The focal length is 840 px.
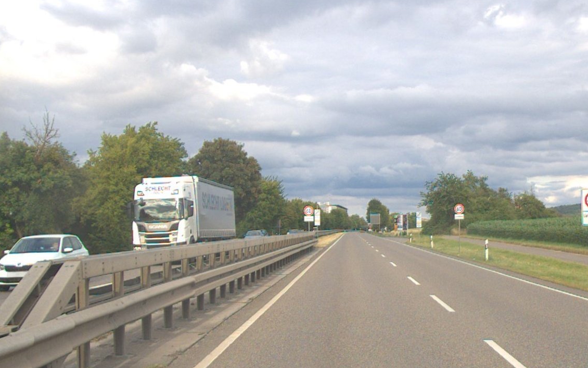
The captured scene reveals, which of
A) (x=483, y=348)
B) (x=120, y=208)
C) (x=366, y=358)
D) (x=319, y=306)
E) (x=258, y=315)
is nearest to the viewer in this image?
(x=366, y=358)

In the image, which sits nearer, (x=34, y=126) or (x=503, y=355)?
(x=503, y=355)

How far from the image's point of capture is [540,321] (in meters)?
13.5

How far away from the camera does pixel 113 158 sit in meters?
68.7

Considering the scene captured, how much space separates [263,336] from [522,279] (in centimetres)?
1531

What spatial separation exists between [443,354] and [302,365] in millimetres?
1875

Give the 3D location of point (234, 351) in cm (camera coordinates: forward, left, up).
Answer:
(1026, 72, -193)

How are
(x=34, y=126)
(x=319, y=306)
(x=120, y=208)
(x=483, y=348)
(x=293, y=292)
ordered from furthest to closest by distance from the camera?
(x=120, y=208), (x=34, y=126), (x=293, y=292), (x=319, y=306), (x=483, y=348)

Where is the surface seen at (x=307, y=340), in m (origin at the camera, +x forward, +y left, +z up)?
(11.22, -0.17, -1.99)

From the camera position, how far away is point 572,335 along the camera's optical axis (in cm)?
1172

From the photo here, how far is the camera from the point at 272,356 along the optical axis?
9.83 m

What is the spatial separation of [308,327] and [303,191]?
41326mm

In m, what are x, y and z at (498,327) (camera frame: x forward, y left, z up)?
(12.90, -3.20, -2.14)

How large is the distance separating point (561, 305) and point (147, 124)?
63.0 m

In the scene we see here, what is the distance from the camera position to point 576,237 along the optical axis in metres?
55.0

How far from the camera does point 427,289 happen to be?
20.7m

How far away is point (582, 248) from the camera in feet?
163

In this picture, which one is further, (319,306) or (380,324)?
(319,306)

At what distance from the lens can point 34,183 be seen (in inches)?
1830

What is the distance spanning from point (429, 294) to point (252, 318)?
20.7ft

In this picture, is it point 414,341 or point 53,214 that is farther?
point 53,214

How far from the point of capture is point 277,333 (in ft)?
39.5

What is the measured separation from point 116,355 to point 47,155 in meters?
39.6
